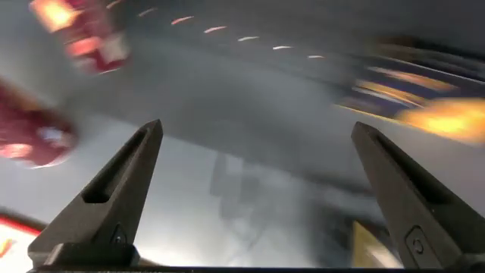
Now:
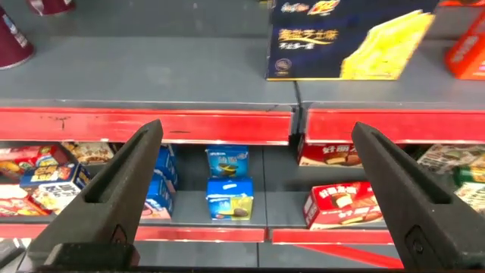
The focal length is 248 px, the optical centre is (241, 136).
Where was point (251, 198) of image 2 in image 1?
out of view
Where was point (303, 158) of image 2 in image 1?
hidden
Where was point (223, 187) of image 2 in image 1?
hidden
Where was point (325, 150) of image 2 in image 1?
hidden
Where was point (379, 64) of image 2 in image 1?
out of view
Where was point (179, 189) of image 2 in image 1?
hidden
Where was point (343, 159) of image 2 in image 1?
hidden
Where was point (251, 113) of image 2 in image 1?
out of view
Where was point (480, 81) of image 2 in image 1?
out of view
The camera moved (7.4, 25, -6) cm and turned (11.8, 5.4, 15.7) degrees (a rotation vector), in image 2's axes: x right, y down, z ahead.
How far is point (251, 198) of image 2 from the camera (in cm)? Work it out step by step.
Same point in image 1: out of view, so can't triangulate
Depth by eye: about 51.3 cm
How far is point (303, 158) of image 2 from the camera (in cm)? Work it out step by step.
Same point in image 1: hidden, so can't triangulate
Depth by eye: about 67.3 cm
